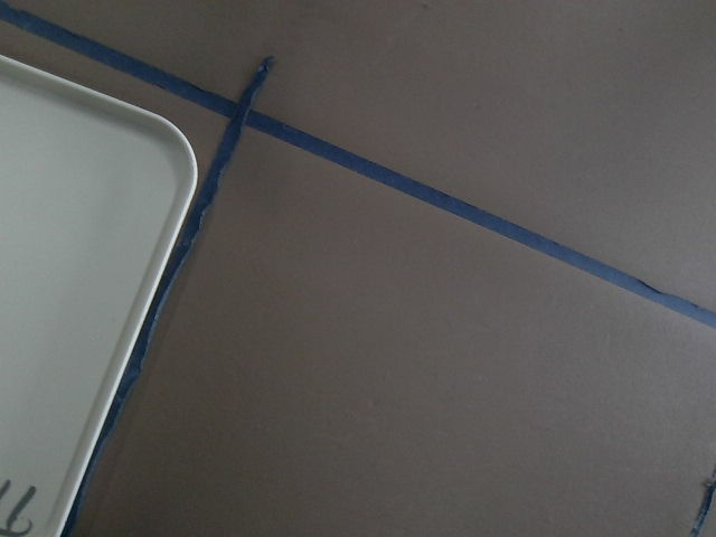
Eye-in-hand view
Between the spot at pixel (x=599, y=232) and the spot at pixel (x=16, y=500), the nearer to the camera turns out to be the spot at pixel (x=16, y=500).
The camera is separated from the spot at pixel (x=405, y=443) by three hundred thirty millimetres.
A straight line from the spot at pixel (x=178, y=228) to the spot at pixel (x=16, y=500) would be one hundred seventy-five millimetres long.
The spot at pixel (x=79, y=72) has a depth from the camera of two hundred ninety-three millimetres.
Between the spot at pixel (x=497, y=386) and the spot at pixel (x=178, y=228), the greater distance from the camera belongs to the spot at pixel (x=497, y=386).
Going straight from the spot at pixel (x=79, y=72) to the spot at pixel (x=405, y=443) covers two hundred ninety-three millimetres.
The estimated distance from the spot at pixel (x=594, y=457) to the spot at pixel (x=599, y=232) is one hundred fifty-three millimetres.
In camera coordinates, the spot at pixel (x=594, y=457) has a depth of three hundred fifty-four millimetres.
